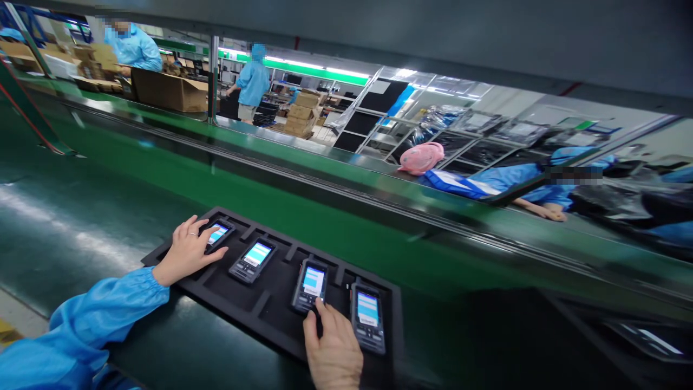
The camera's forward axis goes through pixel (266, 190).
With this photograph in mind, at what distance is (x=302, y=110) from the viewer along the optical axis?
2847 mm

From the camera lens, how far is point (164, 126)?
1.701 meters

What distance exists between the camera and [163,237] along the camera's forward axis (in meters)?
0.446

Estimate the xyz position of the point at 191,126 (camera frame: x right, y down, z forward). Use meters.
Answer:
(-0.645, -0.731, 1.480)

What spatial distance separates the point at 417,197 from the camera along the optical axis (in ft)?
4.069

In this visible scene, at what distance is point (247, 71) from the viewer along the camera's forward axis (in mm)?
2150

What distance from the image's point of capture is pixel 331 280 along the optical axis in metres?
0.357

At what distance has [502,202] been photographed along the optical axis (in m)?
1.019

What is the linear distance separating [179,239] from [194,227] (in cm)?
3.8

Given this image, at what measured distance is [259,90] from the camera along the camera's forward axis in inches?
95.21

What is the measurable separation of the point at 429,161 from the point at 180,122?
194.2 centimetres

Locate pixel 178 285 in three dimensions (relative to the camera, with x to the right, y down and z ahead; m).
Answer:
(-0.160, 0.227, 0.311)

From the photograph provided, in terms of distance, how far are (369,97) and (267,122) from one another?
192.2cm

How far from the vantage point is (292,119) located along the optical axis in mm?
3160

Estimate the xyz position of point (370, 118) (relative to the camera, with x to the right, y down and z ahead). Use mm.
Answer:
(1725, -1573, 2817)
